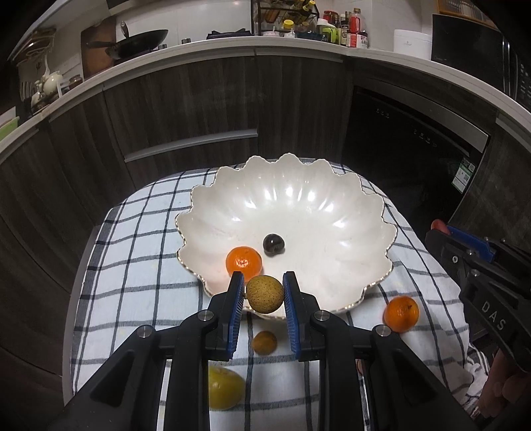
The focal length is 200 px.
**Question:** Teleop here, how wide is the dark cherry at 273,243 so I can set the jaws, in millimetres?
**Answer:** ~28 millimetres

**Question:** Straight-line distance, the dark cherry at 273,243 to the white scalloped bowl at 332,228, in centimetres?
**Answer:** ~10.5 centimetres

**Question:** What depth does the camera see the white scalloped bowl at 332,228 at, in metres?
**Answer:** ~0.306 metres

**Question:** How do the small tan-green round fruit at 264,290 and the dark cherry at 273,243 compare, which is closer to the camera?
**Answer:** The small tan-green round fruit

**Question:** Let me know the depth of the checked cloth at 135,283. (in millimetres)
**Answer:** ~243 millimetres

